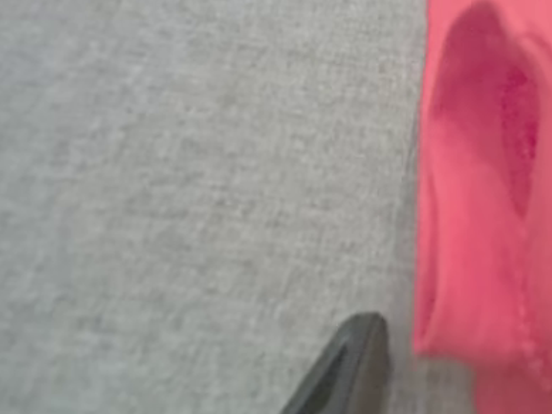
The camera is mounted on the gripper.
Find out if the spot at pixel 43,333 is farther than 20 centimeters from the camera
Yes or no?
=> no
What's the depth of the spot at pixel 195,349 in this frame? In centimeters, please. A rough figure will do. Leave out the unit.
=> 11
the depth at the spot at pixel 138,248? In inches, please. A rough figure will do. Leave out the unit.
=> 5
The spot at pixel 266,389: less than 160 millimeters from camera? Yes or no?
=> yes
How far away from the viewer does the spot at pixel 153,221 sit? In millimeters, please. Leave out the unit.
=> 122
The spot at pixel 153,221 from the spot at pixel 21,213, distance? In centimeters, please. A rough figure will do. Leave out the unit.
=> 2
